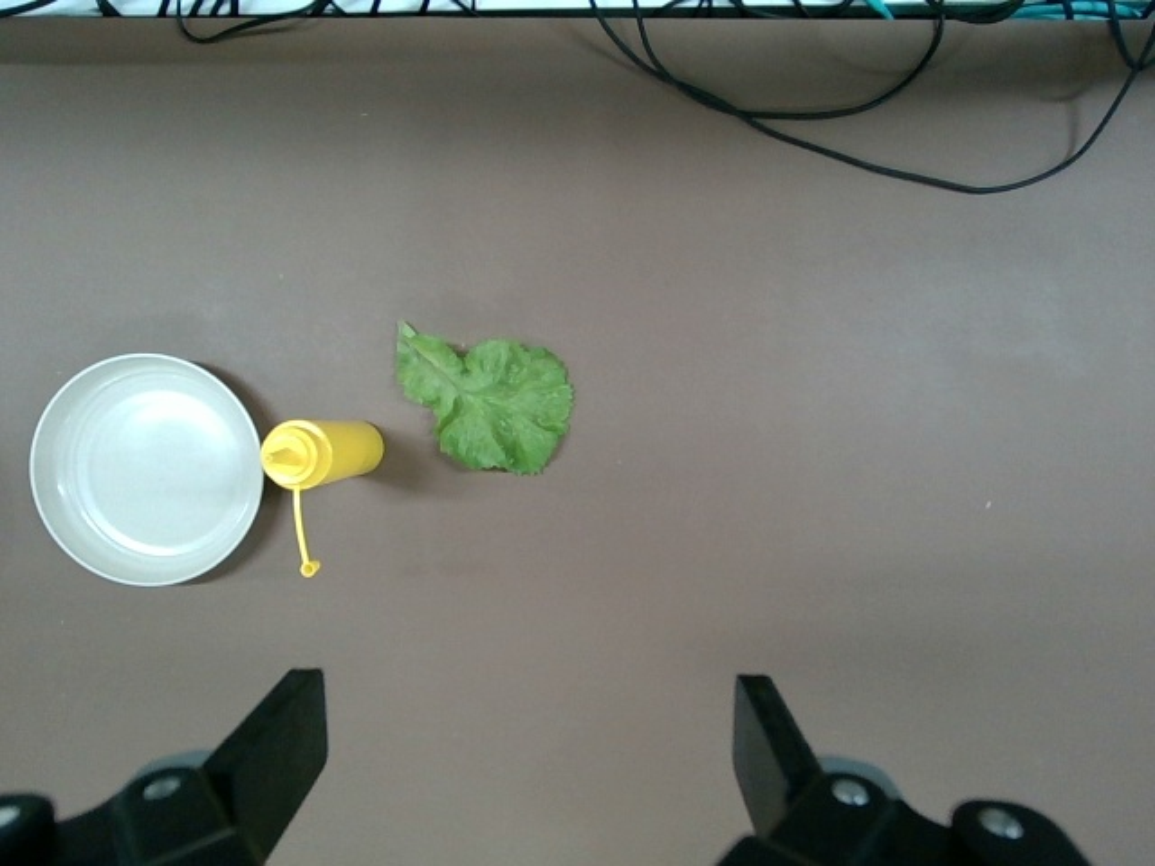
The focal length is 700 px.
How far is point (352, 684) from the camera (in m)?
0.616
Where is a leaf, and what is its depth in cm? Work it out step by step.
Position in the image: (498, 397)
Edges: (402, 388), (569, 418)
Span in the image = √((569 - 402)² + (418 - 388)²) = 170 px
True span ≈ 14.6 cm
Depth = focal length × true span / span in the image = 700 × 14.6 / 170 = 60.1 cm
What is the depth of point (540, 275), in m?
0.606
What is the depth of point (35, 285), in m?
0.607
